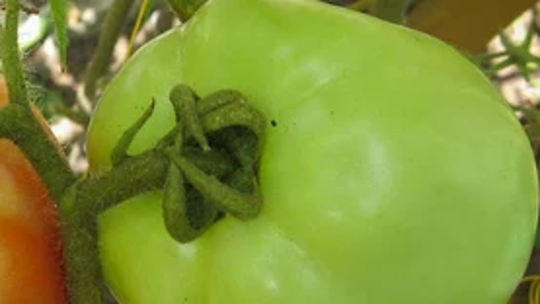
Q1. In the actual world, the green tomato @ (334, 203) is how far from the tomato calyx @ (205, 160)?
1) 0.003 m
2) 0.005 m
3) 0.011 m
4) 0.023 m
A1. 4)

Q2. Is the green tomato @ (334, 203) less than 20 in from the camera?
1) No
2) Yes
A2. 2)

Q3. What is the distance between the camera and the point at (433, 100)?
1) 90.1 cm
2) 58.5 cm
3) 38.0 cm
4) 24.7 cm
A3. 4)

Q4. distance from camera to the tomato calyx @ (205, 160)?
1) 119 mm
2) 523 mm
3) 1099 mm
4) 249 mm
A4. 4)

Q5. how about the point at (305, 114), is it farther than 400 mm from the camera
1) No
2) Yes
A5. 1)

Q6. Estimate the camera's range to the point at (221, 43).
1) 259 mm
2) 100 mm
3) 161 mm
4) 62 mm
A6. 1)

